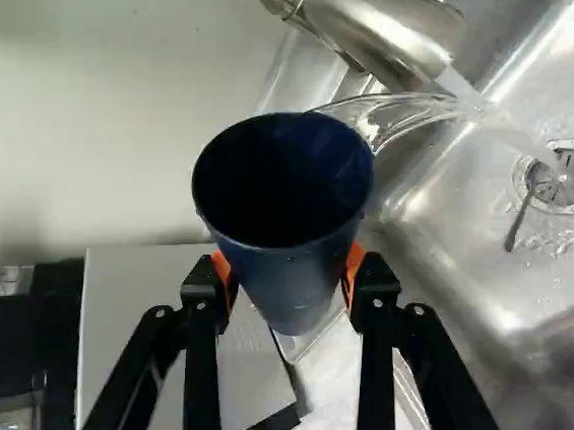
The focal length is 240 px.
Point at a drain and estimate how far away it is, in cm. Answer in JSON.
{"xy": [564, 194], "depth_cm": 35.1}
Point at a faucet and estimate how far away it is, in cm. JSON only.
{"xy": [390, 29], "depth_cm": 13.6}
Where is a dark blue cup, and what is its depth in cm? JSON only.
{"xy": [283, 180], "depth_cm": 16.2}
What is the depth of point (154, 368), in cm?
10.7
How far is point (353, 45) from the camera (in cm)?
15.4
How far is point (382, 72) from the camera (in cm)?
15.2
